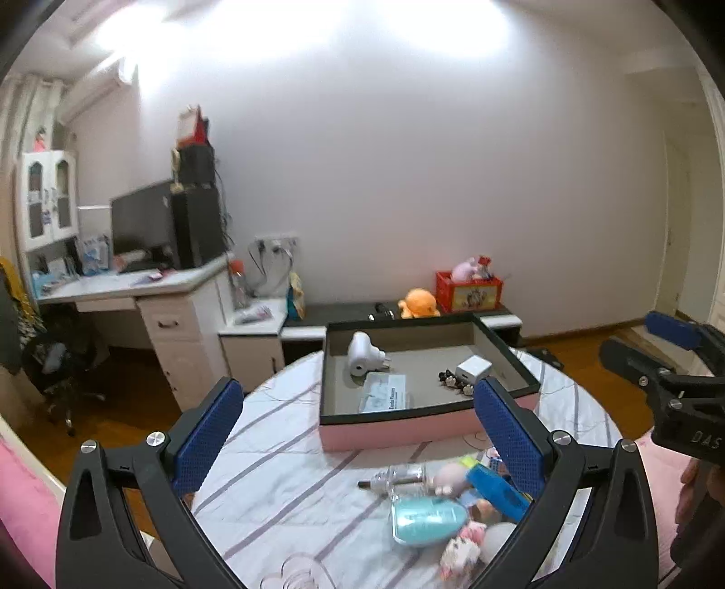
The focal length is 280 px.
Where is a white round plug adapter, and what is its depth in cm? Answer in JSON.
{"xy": [360, 354], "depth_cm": 40.7}
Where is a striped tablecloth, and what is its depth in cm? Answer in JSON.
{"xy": [281, 453], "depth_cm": 28.3}
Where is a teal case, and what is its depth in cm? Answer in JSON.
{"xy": [428, 521], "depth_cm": 17.4}
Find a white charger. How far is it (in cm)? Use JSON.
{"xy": [472, 368], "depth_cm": 38.5}
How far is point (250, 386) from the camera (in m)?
1.272
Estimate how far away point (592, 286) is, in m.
1.571
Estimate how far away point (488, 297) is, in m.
1.330
